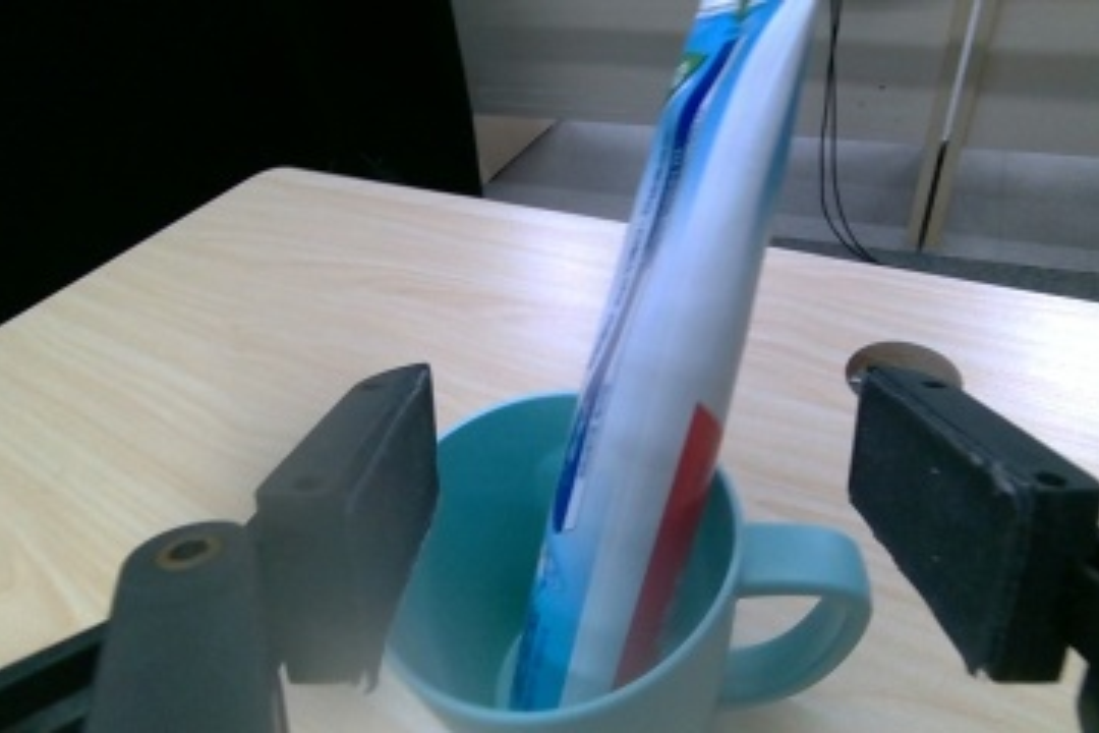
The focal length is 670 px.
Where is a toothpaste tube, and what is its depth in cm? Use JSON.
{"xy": [676, 316], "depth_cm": 12.3}
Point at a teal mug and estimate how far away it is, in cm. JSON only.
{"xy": [462, 615], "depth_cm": 19.6}
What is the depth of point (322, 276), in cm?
45.0
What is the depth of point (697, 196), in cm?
11.9
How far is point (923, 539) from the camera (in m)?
0.08
